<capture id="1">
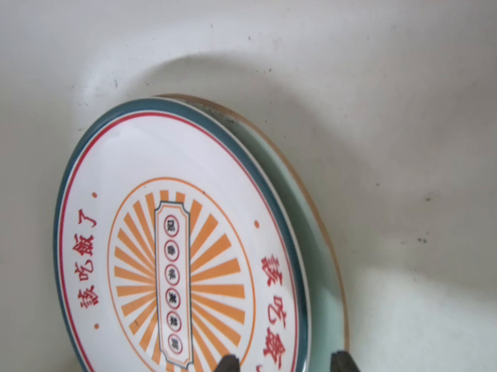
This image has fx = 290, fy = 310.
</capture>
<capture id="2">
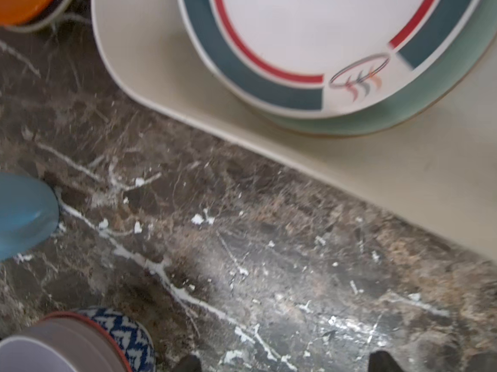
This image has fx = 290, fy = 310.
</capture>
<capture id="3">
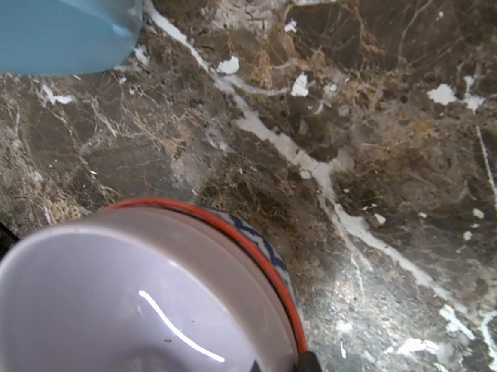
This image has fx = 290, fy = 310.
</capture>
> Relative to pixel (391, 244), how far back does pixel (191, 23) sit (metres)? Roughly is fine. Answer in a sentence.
The additional distance from the camera to pixel (191, 23), beyond pixel (391, 244), is 0.03 m.
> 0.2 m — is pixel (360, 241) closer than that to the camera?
Yes
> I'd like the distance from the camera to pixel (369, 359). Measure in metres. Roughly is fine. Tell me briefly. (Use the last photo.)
The distance between the lens and pixel (369, 359) is 0.14 m.
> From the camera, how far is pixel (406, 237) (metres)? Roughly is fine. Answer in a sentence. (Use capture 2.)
From where the picture was taken, pixel (406, 237) is about 0.19 m away.
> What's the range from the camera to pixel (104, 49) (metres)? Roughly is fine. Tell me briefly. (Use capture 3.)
From the lens, pixel (104, 49) is about 0.15 m away.
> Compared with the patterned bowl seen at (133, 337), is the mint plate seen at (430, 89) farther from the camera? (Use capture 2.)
No
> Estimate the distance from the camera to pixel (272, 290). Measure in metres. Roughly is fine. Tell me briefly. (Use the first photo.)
In camera coordinates, pixel (272, 290) has a depth of 0.12 m.
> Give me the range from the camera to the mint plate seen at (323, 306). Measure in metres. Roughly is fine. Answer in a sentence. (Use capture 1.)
Measured from the camera, the mint plate seen at (323, 306) is 0.11 m away.
